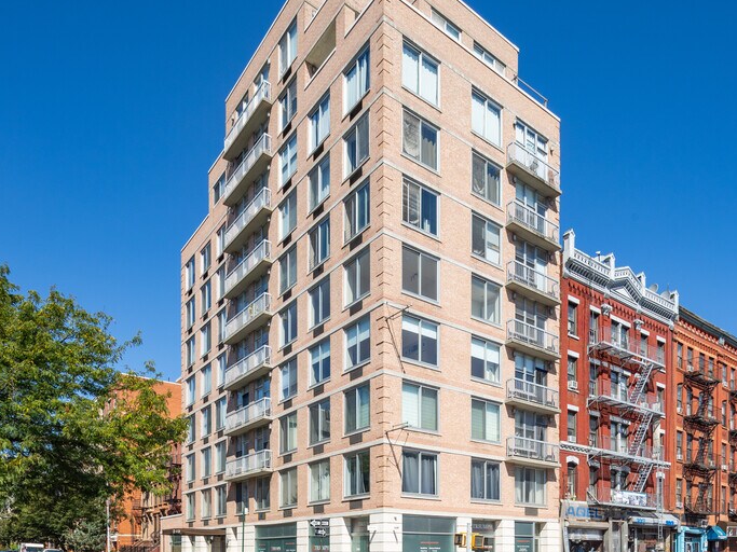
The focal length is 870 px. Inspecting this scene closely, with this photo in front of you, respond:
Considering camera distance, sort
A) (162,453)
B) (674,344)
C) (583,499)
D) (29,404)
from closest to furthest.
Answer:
(29,404), (162,453), (583,499), (674,344)

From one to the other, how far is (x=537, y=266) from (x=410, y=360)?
40.7 ft

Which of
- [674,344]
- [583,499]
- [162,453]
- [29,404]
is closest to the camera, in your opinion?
[29,404]

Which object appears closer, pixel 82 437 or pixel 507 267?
pixel 82 437

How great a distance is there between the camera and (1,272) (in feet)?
128

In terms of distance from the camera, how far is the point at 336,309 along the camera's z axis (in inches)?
1666

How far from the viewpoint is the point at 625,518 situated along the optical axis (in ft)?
169

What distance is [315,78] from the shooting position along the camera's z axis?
157 ft

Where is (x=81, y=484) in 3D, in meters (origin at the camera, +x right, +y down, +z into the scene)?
(-12.25, 8.93, 37.92)

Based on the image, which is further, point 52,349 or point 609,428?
point 609,428

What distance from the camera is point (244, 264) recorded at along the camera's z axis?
56.1 m

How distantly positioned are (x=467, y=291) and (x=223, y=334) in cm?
2360

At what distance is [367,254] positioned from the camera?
4014 centimetres

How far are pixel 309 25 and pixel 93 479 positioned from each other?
27129mm

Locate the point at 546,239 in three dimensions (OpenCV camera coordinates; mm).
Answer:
(9707, -1975, 47086)

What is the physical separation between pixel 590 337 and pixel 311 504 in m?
19.5

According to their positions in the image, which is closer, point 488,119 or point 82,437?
point 82,437

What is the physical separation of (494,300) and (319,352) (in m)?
9.26

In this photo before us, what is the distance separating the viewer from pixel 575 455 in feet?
160

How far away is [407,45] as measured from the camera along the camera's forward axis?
41.6 metres

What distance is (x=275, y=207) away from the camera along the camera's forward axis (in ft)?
172

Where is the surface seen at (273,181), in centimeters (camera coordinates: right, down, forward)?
(-573, -573, 5314)

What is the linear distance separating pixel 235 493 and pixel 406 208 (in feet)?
85.6
